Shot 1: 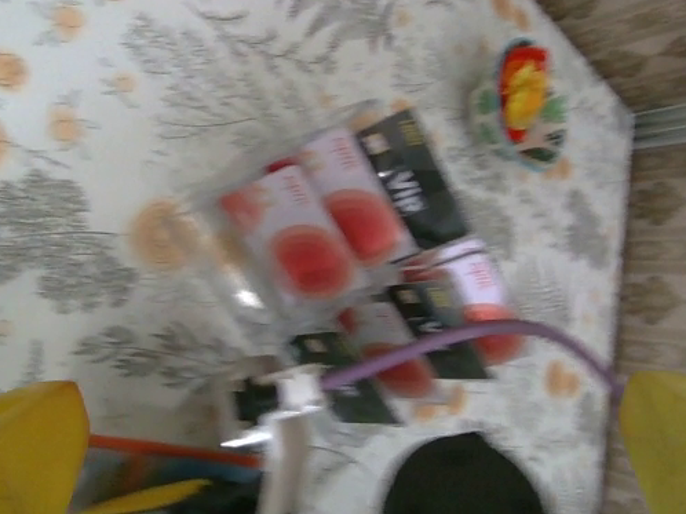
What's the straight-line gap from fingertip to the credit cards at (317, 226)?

21.2 cm from the fingertips.

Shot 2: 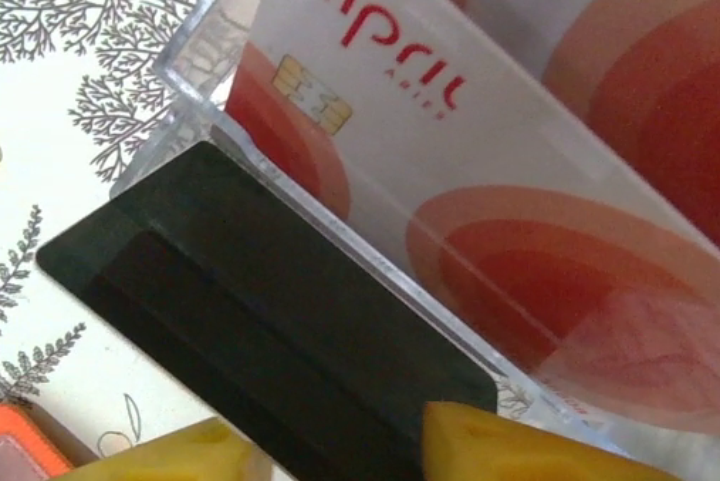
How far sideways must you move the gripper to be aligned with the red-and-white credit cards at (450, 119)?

1.1 cm to the right or so.

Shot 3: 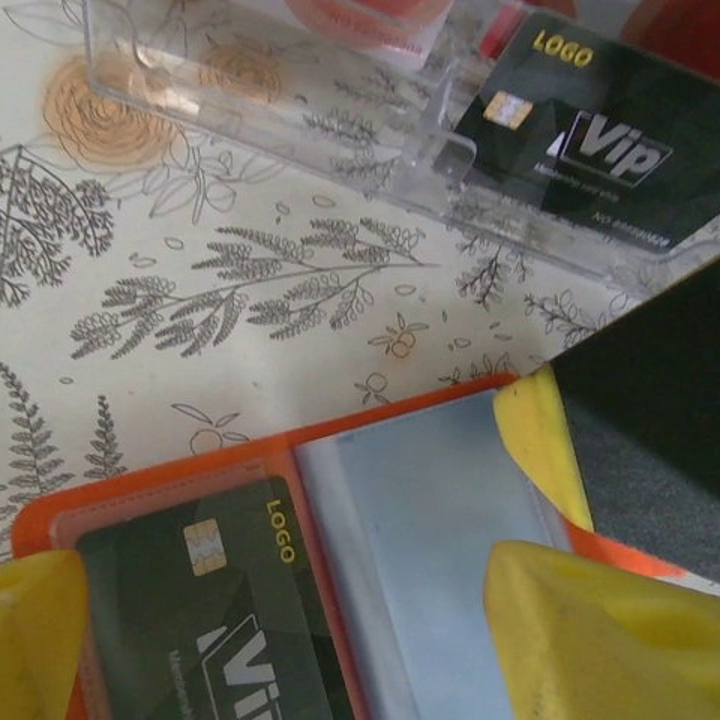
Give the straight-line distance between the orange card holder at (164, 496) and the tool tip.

That's about 5.2 cm.

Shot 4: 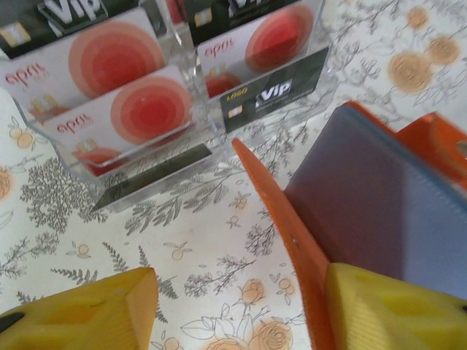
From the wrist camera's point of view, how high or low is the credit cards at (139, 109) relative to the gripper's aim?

3.1 cm up.

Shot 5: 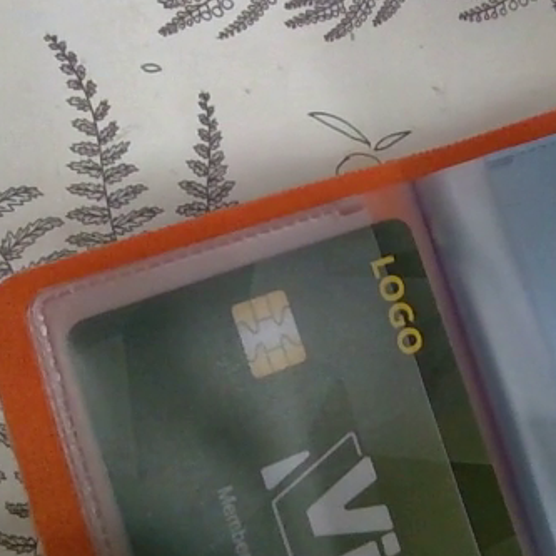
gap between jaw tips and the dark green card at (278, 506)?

About 0.5 cm from the dark green card at (278, 506).

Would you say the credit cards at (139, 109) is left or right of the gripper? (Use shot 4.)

Looks like left.

